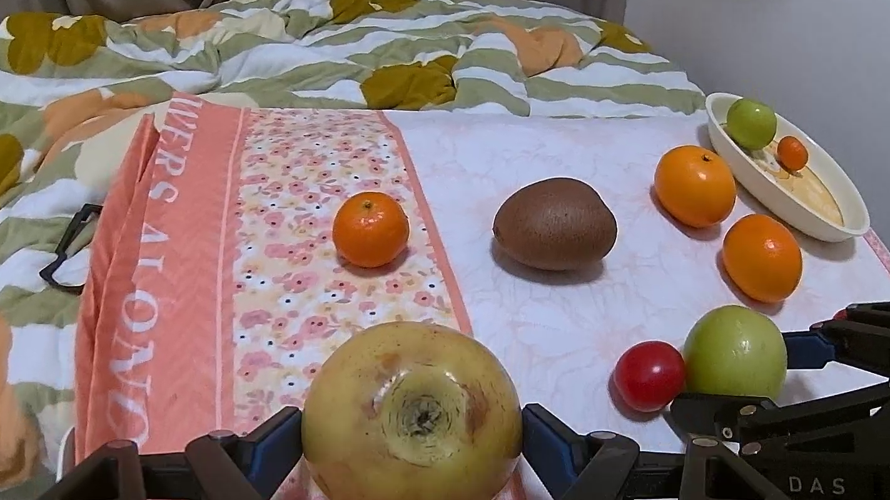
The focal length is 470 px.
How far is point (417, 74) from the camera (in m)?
0.686
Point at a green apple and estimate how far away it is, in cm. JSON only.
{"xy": [732, 350], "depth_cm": 16.4}
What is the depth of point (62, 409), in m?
0.370
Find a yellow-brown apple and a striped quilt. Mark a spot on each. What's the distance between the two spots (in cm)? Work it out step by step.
Yellow-brown apple: pixel (413, 420), depth ≈ 12.0 cm
Striped quilt: pixel (34, 142), depth ≈ 54.6 cm
Difference in the image plane ≈ 70.0 cm
Depth difference = 54.6 - 12.0 = 42.6 cm
Total distance = √(difference in the image plane² + depth difference²) = √(70.0² + 42.6²) = 81.9 cm
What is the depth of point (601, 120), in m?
0.356
